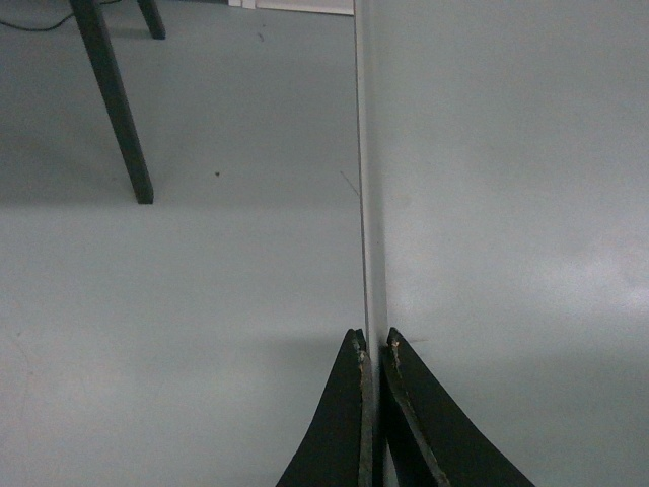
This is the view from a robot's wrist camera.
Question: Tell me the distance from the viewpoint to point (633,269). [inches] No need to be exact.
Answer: Roughly 5in.

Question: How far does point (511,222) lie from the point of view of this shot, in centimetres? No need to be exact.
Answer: I'd estimate 12cm.

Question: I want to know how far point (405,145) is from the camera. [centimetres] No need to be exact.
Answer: That's 12cm.

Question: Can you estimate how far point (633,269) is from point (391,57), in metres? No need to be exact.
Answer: ~0.10m

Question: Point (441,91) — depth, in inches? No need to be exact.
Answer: Roughly 5in.

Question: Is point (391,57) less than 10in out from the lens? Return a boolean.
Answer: true

